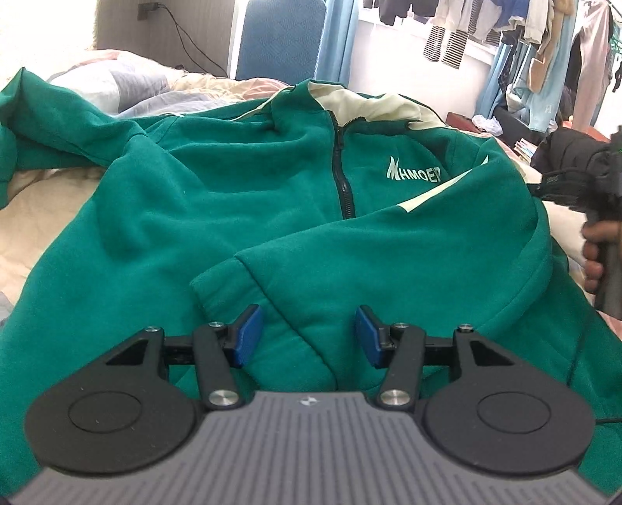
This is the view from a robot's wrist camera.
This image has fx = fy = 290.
1. How far does the spot at pixel column 59, row 304 lie from the point of view of this shot? (in cm)
Maybe 13.5 cm.
2. Based on this photo, what's the distance between the spot at pixel column 207, row 234 and the spot at pixel column 65, row 141? (in cm)
24.9 cm
3. how far the spot at pixel column 456, row 19 from the spot at pixel column 472, row 267
(in cm)
approx 163.0 cm
4. Please report how much more distance separates the camera from the spot at pixel column 472, row 267 than from the spot at pixel column 293, row 293. (in cm)
Around 5.8 cm, I think.
